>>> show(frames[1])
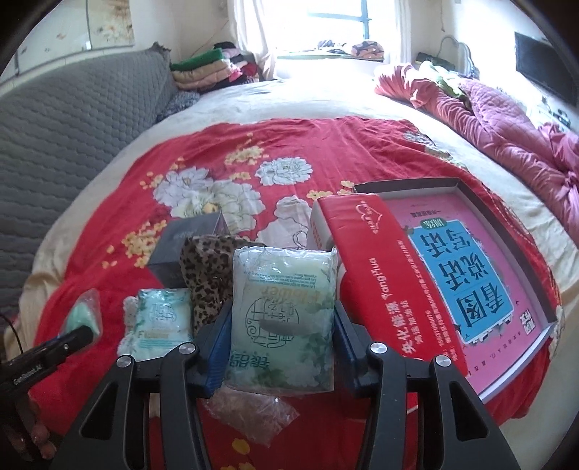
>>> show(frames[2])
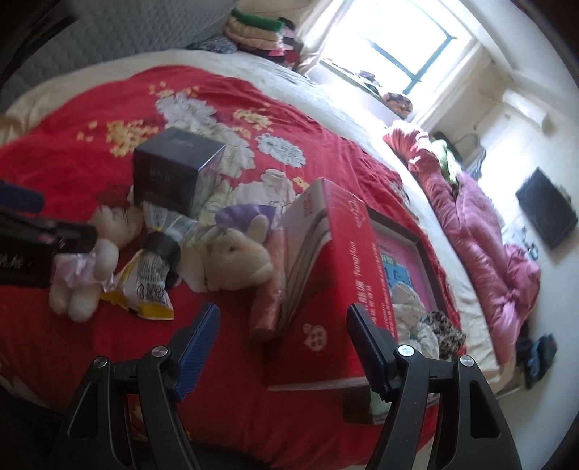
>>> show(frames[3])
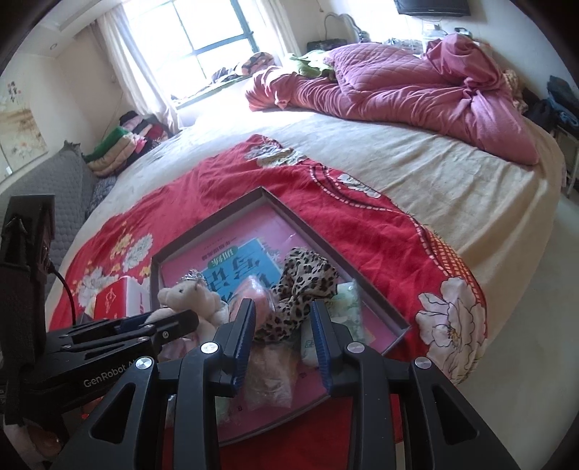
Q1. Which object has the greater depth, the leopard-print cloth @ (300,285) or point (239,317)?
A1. The leopard-print cloth @ (300,285)

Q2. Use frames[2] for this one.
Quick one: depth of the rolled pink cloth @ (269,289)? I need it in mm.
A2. 165 millimetres

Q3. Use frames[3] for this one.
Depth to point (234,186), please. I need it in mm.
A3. 434 millimetres

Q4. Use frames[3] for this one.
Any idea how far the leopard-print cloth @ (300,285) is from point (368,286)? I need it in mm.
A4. 63 millimetres

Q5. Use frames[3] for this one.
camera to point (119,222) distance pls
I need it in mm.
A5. 561 millimetres

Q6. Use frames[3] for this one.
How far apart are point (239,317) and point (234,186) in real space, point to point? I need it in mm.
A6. 376 millimetres

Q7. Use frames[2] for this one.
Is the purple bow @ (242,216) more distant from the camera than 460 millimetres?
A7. No

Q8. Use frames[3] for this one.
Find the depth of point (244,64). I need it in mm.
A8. 2103 millimetres

